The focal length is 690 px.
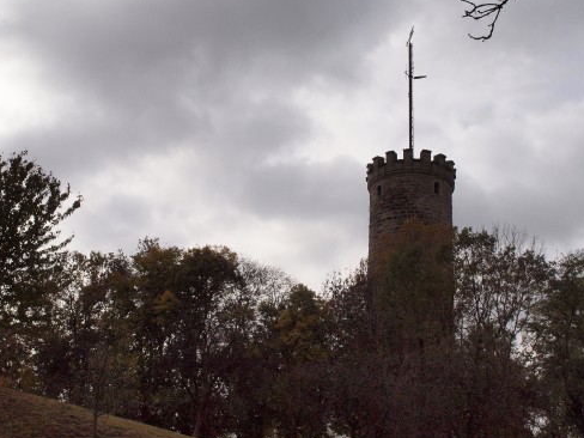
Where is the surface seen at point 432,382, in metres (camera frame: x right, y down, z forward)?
(6.15, 7.15, 30.03)

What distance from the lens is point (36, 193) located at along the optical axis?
2601 centimetres

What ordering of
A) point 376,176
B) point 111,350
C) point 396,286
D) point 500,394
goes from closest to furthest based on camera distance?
1. point 111,350
2. point 500,394
3. point 396,286
4. point 376,176

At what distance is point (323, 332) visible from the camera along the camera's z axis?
39975 millimetres

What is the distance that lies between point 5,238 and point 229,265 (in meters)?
19.2

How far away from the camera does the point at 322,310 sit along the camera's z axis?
4034cm

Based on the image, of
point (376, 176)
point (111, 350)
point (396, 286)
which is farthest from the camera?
point (376, 176)

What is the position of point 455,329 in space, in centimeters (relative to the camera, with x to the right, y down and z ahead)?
(811, 551, 3418)

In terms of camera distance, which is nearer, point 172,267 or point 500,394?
point 500,394

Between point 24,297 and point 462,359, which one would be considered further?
point 462,359

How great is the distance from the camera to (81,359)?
38303 millimetres

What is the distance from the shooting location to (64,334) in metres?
42.7

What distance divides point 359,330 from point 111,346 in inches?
628

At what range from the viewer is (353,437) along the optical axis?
32.7 metres

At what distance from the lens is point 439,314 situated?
1389 inches

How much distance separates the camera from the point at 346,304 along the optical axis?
125 ft

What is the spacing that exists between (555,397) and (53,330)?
2779 cm

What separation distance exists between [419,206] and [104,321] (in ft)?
66.9

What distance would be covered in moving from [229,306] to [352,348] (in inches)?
361

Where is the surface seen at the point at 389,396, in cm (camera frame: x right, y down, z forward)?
(431, 787, 3034)

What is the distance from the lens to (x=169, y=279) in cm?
4168

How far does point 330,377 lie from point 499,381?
26.8 ft

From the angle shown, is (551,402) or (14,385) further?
(14,385)
